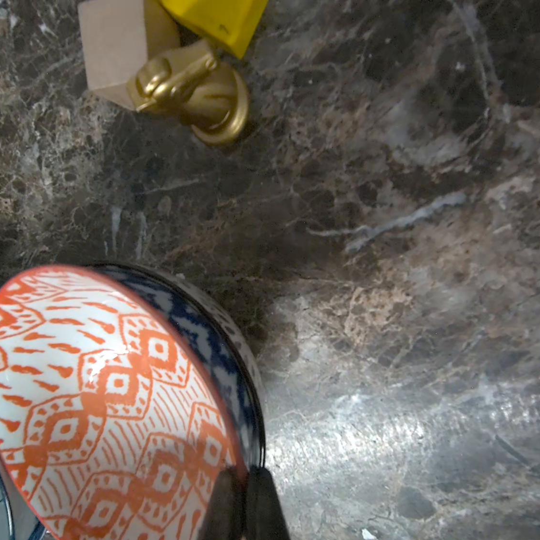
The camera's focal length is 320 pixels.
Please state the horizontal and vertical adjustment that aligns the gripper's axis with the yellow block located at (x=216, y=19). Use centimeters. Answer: Shift 1.0 cm to the left and 12.2 cm up.
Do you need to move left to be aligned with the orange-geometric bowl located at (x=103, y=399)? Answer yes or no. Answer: Yes.
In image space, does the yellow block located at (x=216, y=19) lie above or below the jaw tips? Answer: In the picture, the yellow block located at (x=216, y=19) is above the jaw tips.
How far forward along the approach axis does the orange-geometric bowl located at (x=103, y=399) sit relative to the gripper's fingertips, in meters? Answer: 0.051 m more.
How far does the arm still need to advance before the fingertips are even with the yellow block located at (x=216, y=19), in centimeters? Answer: Looks like 9.7 cm.
